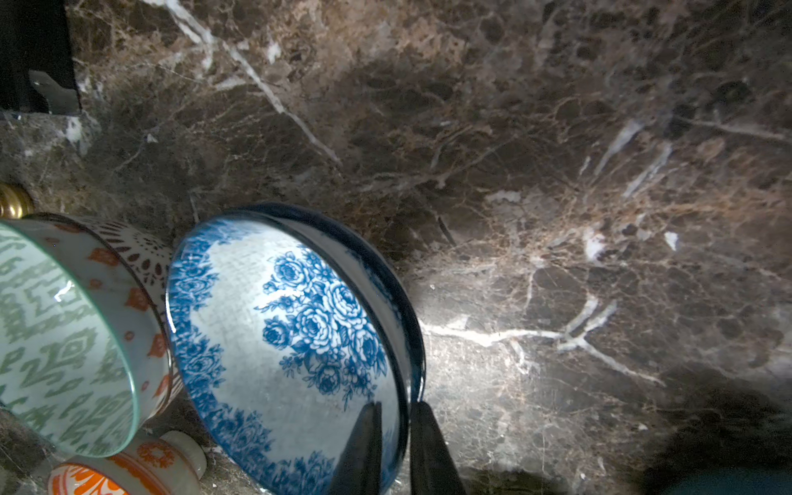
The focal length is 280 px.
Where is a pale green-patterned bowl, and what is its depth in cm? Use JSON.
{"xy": [83, 356], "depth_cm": 17.1}
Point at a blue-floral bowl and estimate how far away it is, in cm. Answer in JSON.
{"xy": [284, 353], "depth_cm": 15.3}
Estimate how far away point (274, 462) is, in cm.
13.2
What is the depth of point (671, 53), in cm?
10.8
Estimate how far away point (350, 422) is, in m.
0.140
